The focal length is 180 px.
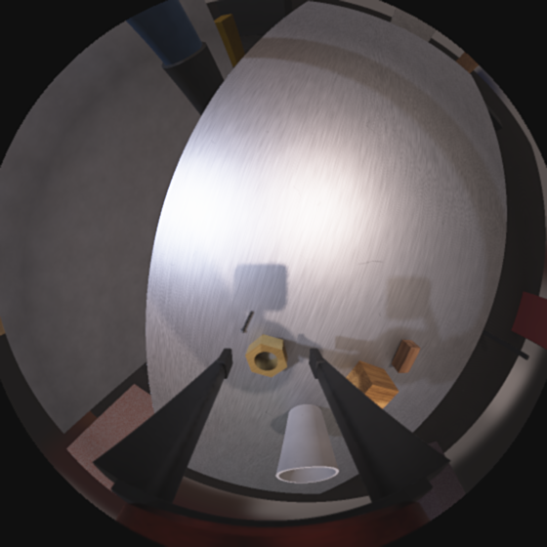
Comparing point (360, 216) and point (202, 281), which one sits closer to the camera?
point (360, 216)

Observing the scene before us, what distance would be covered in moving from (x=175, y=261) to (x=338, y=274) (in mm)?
175

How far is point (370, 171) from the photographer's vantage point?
15.1 cm

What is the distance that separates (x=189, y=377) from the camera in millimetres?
208

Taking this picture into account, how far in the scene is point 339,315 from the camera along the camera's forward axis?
0.176m

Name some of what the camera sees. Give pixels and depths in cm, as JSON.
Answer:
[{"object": "nut", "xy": [264, 363], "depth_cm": 18.2}, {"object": "bolt", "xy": [247, 319], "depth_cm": 18.2}, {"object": "block", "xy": [373, 383], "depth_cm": 14.0}, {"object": "cup", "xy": [306, 447], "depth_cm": 12.4}]

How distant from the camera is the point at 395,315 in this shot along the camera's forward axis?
0.559 feet

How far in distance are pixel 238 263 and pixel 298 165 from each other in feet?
0.377

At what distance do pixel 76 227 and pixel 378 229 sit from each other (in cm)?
59.1

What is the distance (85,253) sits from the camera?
0.293 meters

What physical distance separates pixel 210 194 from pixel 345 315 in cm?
18.7

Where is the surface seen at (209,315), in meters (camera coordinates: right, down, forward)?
(-0.070, 0.046, 0.189)

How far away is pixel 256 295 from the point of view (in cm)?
18.1

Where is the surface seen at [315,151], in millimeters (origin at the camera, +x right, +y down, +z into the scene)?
(42, -124, 154)

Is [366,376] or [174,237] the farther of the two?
[174,237]

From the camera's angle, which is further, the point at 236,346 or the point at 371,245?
the point at 236,346

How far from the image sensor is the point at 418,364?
0.176 m

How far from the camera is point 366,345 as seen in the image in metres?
0.178
